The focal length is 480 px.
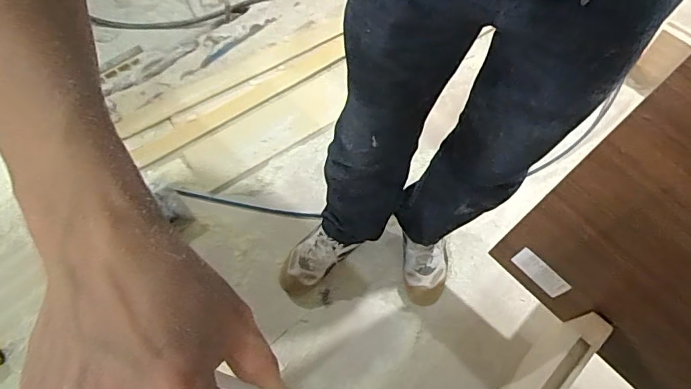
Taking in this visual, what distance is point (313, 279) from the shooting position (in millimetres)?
1091

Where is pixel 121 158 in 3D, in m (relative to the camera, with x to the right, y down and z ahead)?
(-0.110, -0.017, 0.243)

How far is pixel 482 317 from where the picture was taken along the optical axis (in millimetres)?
1090

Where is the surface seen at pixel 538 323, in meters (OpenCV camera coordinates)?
(0.436, 0.292, 1.050)

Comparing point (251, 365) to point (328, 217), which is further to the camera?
point (328, 217)

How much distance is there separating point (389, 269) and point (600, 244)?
0.53 m

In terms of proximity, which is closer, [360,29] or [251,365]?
[251,365]

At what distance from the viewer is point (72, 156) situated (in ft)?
0.76

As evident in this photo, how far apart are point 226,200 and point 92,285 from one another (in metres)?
1.03

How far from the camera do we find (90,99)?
0.839ft

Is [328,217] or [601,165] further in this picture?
[328,217]

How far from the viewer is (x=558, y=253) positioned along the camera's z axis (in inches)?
31.26

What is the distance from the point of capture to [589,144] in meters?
1.18

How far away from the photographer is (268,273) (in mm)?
1179

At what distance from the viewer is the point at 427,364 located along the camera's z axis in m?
1.04

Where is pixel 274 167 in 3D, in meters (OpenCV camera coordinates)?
(-0.184, -0.067, 1.263)

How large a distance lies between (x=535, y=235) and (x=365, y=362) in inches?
19.45

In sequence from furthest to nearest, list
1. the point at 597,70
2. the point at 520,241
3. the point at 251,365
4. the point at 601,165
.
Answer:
the point at 520,241, the point at 601,165, the point at 597,70, the point at 251,365

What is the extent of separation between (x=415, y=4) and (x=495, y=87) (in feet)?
0.55

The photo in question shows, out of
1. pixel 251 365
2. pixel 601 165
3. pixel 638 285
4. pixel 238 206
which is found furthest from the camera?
pixel 238 206

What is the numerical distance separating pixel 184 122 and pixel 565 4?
107.7cm

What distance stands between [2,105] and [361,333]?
940mm

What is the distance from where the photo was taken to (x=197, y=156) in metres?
1.27
